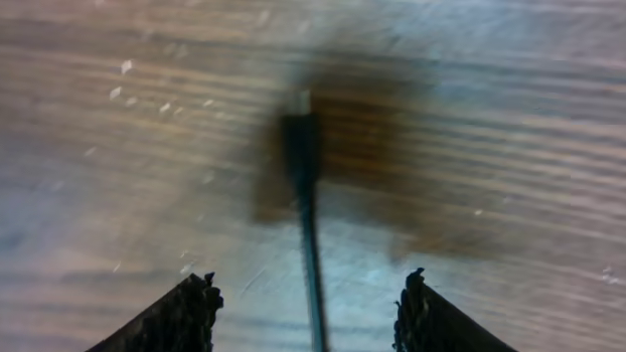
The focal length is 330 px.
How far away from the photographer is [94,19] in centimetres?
11.3

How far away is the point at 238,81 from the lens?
109 mm

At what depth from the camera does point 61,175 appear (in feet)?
0.437

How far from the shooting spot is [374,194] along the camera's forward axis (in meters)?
0.109

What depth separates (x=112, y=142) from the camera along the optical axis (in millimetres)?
124

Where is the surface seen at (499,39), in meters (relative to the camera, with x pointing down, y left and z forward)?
(-0.038, -0.052, 0.091)

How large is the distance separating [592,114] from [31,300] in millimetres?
238

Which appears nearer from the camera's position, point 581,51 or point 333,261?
point 581,51

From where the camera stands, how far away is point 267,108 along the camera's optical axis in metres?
0.109

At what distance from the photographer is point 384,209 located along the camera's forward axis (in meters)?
0.110

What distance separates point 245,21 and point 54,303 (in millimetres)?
158

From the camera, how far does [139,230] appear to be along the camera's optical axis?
13.2 cm

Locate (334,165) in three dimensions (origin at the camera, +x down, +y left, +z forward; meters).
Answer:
(-0.004, -0.007, 0.109)

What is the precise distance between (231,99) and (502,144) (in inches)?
3.43

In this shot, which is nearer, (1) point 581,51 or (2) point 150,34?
(1) point 581,51

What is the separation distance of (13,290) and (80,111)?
10.4 cm

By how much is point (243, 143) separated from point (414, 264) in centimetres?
7.2

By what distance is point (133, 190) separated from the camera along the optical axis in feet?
0.419

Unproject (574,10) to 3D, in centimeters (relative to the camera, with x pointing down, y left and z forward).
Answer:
(-4.4, -6.9, 8.6)

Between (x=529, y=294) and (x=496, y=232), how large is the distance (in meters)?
0.025

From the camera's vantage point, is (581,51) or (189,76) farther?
(189,76)
